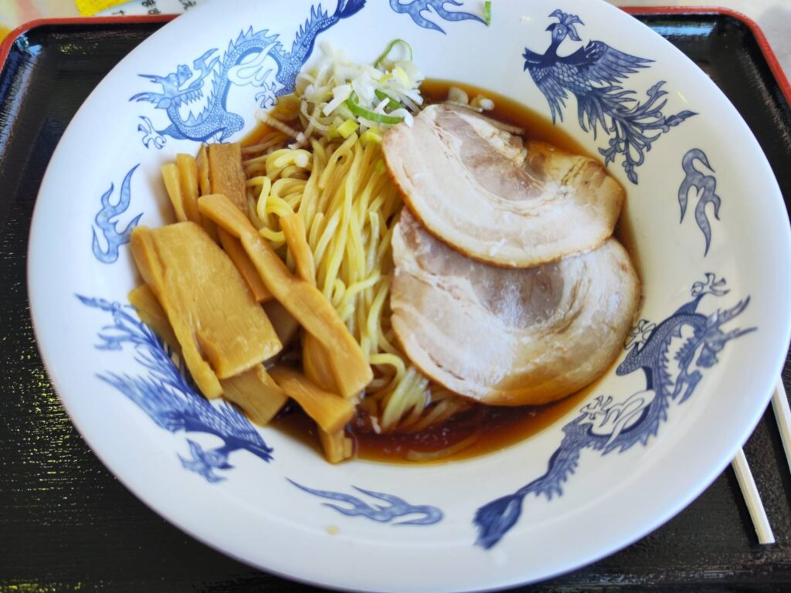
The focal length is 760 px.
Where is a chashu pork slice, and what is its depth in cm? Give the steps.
Location: (508, 317)
Endpoints: (390, 305), (627, 331)
Size in the image = sqrt((627 - 390)^2 + (331 - 305)^2) = 238 px
Actual size ≈ 8.3 cm
Depth = focal length * actual size / size in the image = 760 * 8.3 / 238 = 26.5 cm
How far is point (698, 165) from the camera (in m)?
0.263
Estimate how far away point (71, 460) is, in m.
0.255
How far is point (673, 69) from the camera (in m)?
0.279
